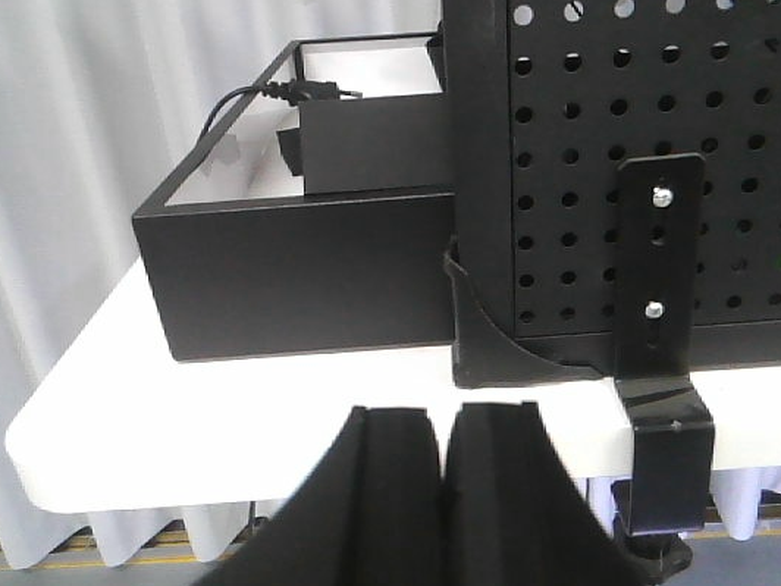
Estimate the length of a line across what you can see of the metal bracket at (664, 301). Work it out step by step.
Physical size ~ 14.6 cm
Edge pixels: (664, 157), (664, 533)
Size in pixels = 533 - 157 = 376 px
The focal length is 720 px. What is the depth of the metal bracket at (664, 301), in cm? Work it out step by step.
Distance from the camera = focal length * physical size / size in pixels = 720 * 14.6 / 376 = 28.0 cm
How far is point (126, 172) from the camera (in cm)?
101.0
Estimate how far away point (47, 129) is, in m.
0.961
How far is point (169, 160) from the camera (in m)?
1.035
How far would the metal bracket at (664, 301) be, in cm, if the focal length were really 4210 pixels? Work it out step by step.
Distance from the camera = focal length * physical size / size in pixels = 4210 * 14.6 / 376 = 163.5 cm
